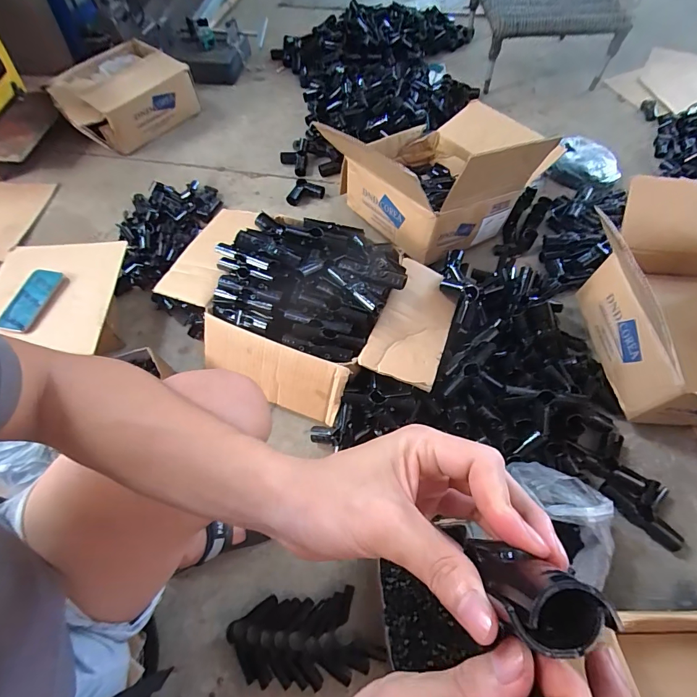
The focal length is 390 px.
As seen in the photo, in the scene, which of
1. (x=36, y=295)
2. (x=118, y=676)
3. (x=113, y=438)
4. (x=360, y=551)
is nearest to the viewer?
(x=360, y=551)

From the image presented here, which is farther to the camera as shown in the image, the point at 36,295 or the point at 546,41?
the point at 546,41

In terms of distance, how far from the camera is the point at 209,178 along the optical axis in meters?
1.149

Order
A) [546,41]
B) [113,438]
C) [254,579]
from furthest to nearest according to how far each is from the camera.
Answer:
1. [546,41]
2. [254,579]
3. [113,438]

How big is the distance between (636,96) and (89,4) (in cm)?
202.4

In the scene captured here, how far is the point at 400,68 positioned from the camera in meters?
1.202

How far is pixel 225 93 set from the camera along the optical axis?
1480mm

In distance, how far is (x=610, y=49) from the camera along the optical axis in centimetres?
123.8

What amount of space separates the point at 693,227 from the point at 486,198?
39.6 centimetres

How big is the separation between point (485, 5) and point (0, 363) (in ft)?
5.834

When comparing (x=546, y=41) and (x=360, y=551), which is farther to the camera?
(x=546, y=41)

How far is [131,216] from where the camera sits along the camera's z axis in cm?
101.3

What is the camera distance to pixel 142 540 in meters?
0.360

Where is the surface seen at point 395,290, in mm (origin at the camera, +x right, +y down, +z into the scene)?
(90, -113, 744)

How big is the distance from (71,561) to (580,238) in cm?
114.6

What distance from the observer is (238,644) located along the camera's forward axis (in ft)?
1.912

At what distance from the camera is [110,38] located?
153.3cm

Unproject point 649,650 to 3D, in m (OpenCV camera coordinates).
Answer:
(0.425, 0.426, 0.545)

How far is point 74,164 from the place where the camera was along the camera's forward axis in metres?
1.230

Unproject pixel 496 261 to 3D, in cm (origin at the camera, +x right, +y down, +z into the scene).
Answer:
(38.0, -22.3, 98.9)

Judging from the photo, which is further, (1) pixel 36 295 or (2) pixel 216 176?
(2) pixel 216 176

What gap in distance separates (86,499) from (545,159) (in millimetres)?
984

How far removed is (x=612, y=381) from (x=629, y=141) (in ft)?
3.055
